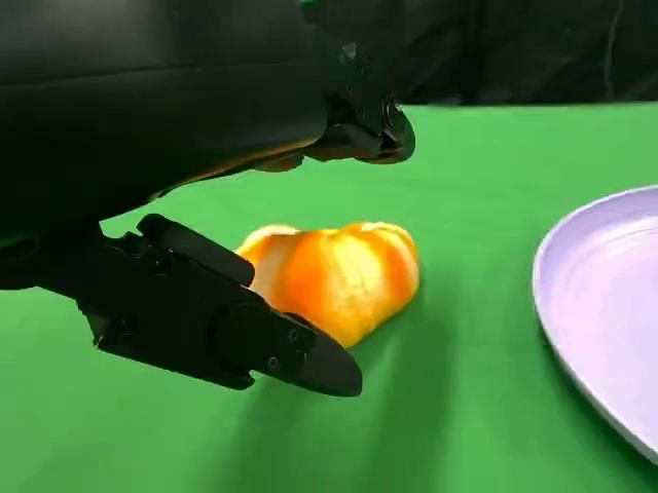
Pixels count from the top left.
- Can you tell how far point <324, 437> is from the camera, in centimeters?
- I'd estimate 16.5 centimeters.
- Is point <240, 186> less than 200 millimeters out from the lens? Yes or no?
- No.
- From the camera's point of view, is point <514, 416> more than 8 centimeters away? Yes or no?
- Yes.
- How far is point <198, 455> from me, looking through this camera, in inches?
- 6.6 inches, roughly.
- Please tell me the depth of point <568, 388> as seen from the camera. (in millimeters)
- The depth is 163 millimeters.
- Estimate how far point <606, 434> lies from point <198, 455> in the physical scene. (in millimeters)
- ~158 millimeters
